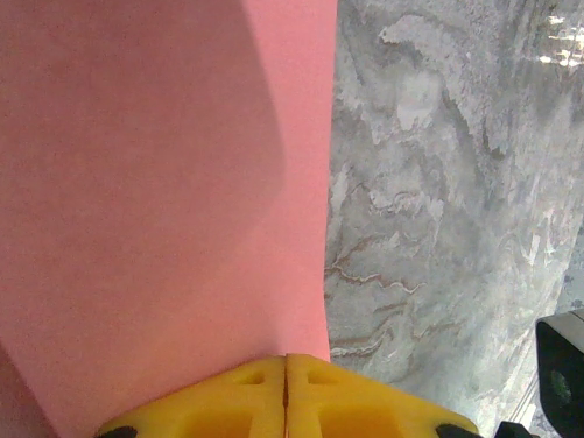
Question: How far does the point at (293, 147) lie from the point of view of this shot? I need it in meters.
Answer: about 0.079m

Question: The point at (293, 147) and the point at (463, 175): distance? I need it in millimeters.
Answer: about 98mm

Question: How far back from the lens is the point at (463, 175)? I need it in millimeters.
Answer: about 158mm

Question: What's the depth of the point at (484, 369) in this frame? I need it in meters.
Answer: about 0.284m

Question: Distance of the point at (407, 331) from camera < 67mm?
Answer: no

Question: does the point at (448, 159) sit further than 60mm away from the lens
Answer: yes

